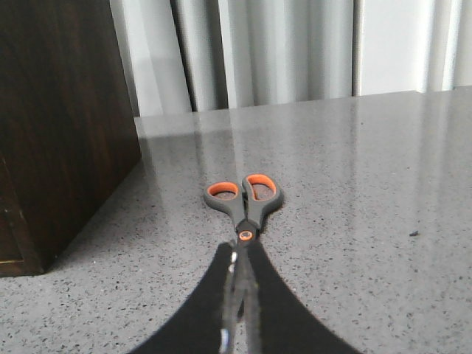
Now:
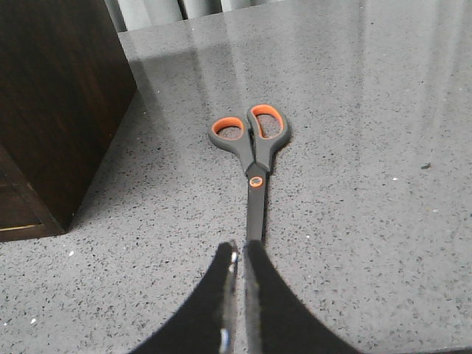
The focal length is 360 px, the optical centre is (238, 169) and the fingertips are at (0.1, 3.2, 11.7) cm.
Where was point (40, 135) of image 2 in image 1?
[43, 169]
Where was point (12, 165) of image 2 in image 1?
[10, 188]
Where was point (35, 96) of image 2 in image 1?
[47, 135]
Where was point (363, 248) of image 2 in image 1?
[351, 302]
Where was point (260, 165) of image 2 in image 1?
[251, 222]
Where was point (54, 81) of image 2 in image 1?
[67, 127]
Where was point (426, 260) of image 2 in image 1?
[416, 316]
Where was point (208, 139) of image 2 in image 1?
[202, 200]
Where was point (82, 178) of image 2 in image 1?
[73, 220]
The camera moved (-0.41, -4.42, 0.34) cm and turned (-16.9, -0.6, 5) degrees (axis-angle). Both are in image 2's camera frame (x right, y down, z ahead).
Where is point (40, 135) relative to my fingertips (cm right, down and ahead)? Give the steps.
Match in image 1: (43, 169)
Lens distortion: small
With the camera's turn undone = (43, 169) rotated by (16.9, 0.6, -5) degrees = (37, 78)
Parallax in y = 78 - 135 = -57 px
Pixels from centre = 78 - 169 = -91 px
Depth = (focal length * move down - pixels from centre * move ahead) / parallax = (360 * (-4.42) - (-91) * 0.34) / (-57) = (-1591.2 - (-30.94)) / (-57) = -1560.26 / (-57) = 27.4 cm
Right of the camera ≈ -14.9 cm
Down from the camera ≈ -2.6 cm
Offset = (right, down, depth) - fingertips = (-14.9, -2.6, 27.4) - (0.1, 3.2, 11.7) = (-15.0, -5.8, 15.7) cm
Between the fingers? no
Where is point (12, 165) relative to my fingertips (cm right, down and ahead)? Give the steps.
Match in image 1: (10, 188)
Lens distortion: small
With the camera's turn undone = (10, 188) rotated by (16.9, 0.6, -5) degrees = (9, 101)
Parallax in y = 101 - 165 = -64 px
Pixels from centre = 101 - 169 = -68 px
Depth = (focal length * move down - pixels from centre * move ahead) / parallax = (360 * (-4.42) - (-68) * 0.34) / (-64) = (-1591.2 - (-23.12)) / (-64) = -1568.08 / (-64) = 24.5 cm
Right of the camera ≈ -15.2 cm
Down from the camera ≈ -0.3 cm
Offset = (right, down, depth) - fingertips = (-15.2, -0.3, 24.5) - (0.1, 3.2, 11.7) = (-15.3, -3.5, 12.8) cm
Between the fingers? no
